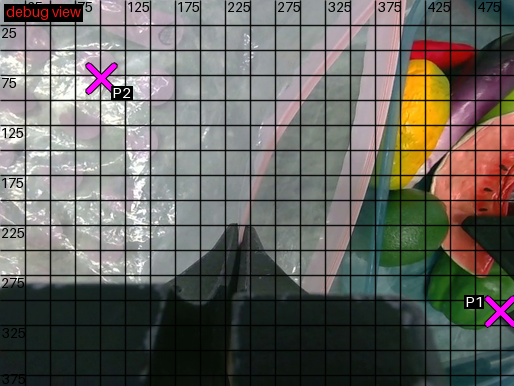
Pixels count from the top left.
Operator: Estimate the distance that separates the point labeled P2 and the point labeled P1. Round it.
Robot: Approx. 0.41 m
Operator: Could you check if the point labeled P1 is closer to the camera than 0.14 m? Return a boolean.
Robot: False
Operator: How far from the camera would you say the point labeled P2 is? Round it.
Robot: Approx. 0.22 m
